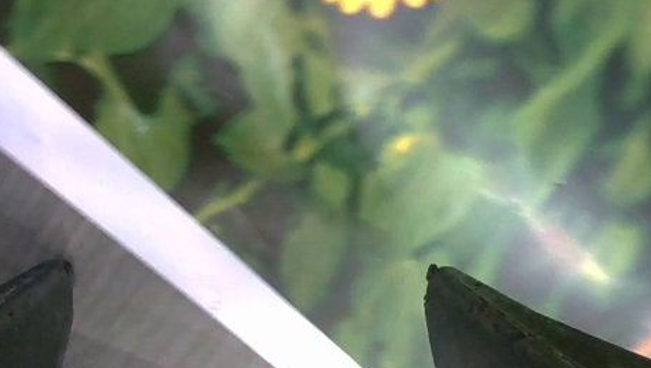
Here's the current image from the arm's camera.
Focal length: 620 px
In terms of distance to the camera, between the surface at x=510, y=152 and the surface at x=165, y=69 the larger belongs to the surface at x=510, y=152.
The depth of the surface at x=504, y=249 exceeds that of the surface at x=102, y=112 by 2 inches.
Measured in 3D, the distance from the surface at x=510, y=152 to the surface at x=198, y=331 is 4 inches.
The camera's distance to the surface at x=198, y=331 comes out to 6 inches.
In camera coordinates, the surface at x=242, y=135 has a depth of 5 inches.
